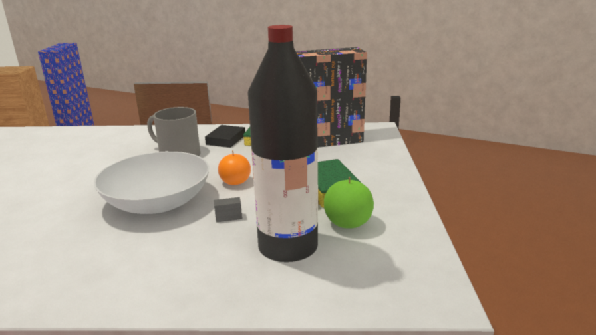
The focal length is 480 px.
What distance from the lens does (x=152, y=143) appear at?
3.529 ft

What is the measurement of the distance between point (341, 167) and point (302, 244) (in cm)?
23.9

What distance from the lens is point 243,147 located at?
1.046 metres

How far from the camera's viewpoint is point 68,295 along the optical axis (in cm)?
60.9

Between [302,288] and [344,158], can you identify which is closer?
[302,288]

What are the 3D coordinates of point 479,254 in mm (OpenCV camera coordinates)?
(788, 379, 2067)

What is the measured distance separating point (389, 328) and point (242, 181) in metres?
0.411

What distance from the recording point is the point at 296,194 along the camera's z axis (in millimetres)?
620

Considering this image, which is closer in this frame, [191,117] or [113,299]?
[113,299]

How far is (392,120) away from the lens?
2838 mm

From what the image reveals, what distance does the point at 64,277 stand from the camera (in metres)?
0.642

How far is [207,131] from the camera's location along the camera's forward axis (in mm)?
1142

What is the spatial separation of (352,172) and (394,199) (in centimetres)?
12.4

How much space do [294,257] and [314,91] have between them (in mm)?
232

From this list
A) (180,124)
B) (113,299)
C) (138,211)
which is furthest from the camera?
(180,124)

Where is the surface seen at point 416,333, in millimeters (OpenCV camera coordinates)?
(135, 189, 544)

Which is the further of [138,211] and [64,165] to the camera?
[64,165]

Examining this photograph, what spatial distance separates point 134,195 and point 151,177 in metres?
0.052

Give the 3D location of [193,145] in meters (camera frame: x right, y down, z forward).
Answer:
(-0.216, -0.045, 0.982)

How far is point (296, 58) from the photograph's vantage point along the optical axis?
576 mm

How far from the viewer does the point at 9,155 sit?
1.034 meters

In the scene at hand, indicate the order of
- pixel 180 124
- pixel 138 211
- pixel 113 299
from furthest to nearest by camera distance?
pixel 180 124 > pixel 138 211 > pixel 113 299

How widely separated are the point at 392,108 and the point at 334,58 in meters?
1.912
